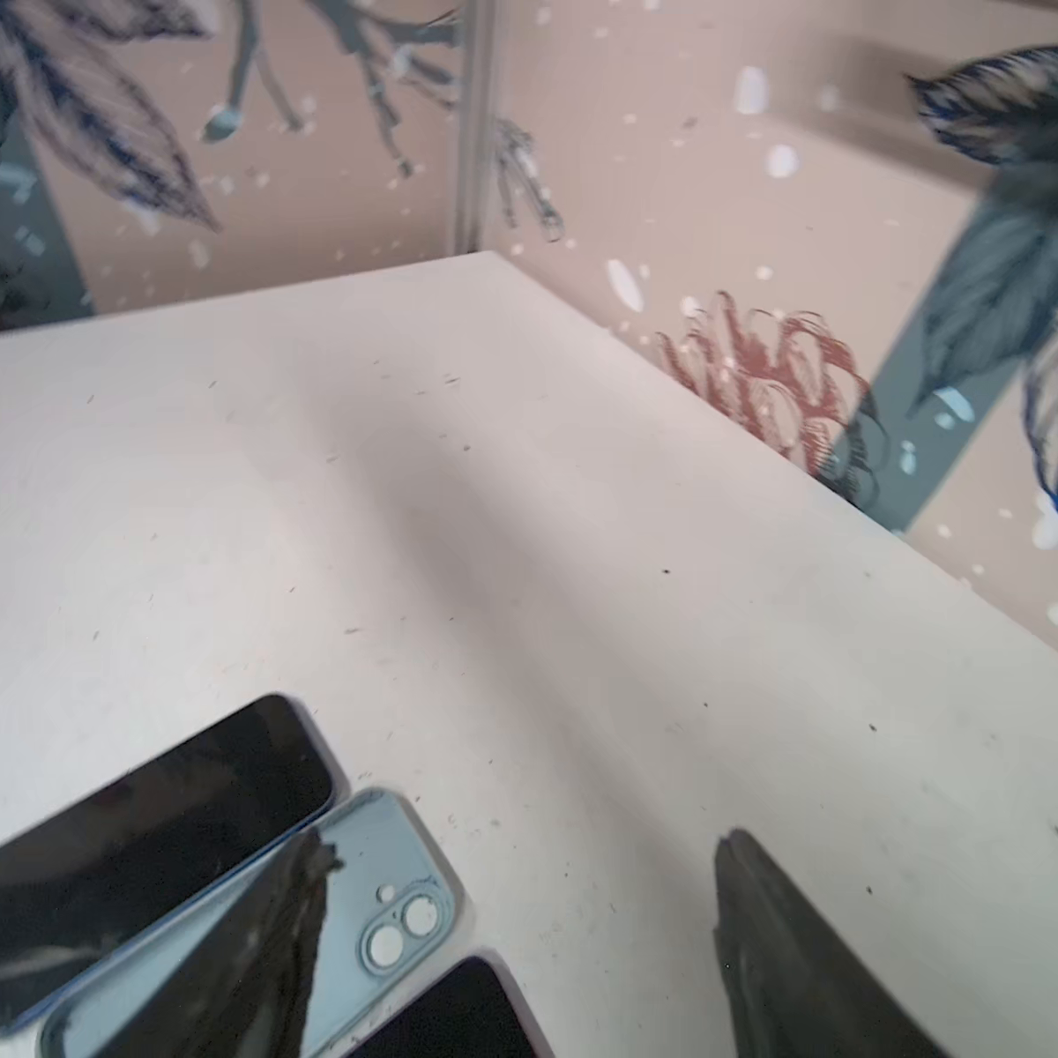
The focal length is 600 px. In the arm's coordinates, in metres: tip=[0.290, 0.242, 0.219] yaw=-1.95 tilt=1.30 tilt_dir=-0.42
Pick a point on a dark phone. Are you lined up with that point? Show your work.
Dark phone: pixel (462, 1019)
Spot straight below the gripper: below the picture
Offset right in the picture ≈ 0.005 m
Offset up in the picture ≈ 0.014 m
Picture right, in the arm's axes = (cos(yaw), sin(yaw)) = (cos(-1.95), sin(-1.95)) = (-0.370, -0.929)
Picture up, in the arm's axes = (-sin(yaw), cos(yaw)) = (0.929, -0.370)
Move = offset right × picture right + offset up × picture up = 0.005 × (-0.370, -0.929) + 0.014 × (0.929, -0.370) = (0.011, -0.010) m
Target = tip + move = (0.290, 0.242) + (0.011, -0.010) = (0.301, 0.232) m
Length of the move = √(0.011² + (-0.010)²) = 0.015 m
Lined up (within 0.02 m)? 0.015 < 0.02, so yes
